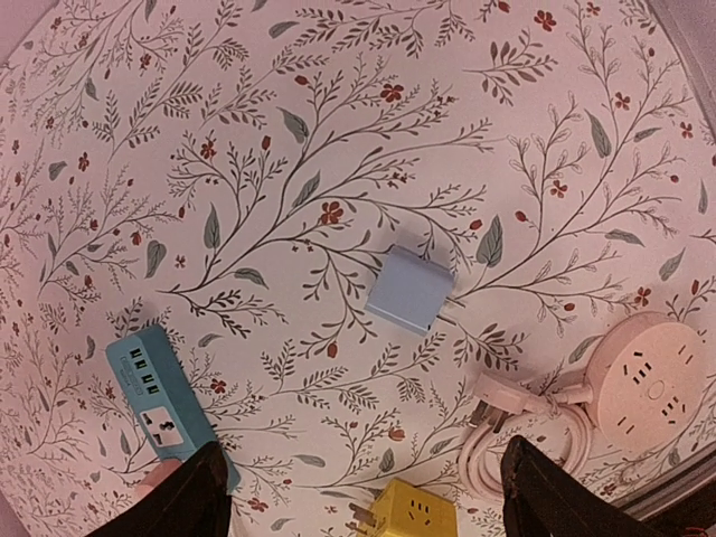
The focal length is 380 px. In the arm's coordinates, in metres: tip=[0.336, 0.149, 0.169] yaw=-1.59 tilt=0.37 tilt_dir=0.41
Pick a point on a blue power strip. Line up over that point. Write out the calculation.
Blue power strip: at (142, 360)
Going straight down, the gripper lands at: (398, 330)
Gap right in the picture ≈ -0.192 m
Gap up in the picture ≈ -0.032 m
Picture right, in the arm's axes = (cos(yaw), sin(yaw)) = (cos(-1.59), sin(-1.59)) = (-0.019, -1.000)
Picture up, in the arm's axes = (-sin(yaw), cos(yaw)) = (1.000, -0.019)
Move = gap right × picture right + gap up × picture up = -0.192 × (-0.019, -1.000) + (-0.032) × (1.000, -0.019) = (-0.028, 0.193) m
Target = tip + move = (0.336, 0.149) + (-0.028, 0.193) = (0.308, 0.342) m
Length of the move = √((-0.028)² + 0.193²) = 0.195 m
Lined up before the move (within 0.02 m)? 0.195 ≥ 0.02, so no
